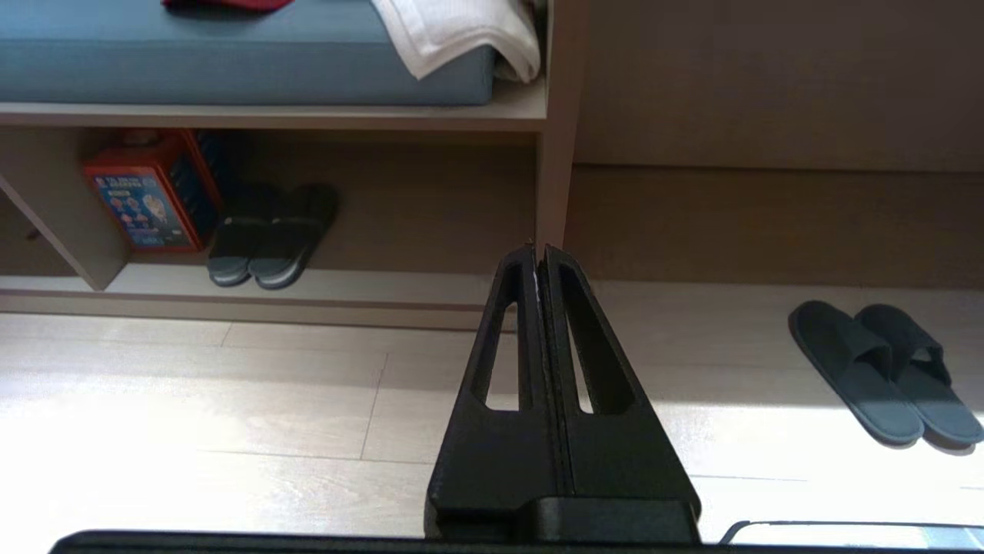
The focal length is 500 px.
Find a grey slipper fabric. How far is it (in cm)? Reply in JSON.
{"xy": [305, 212], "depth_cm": 98.6}
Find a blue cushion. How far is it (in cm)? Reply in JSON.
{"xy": [94, 51], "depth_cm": 59.7}
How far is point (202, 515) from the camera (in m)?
0.706
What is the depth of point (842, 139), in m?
1.150
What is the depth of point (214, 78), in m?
0.611
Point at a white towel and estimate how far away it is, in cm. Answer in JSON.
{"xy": [439, 29], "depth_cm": 55.8}
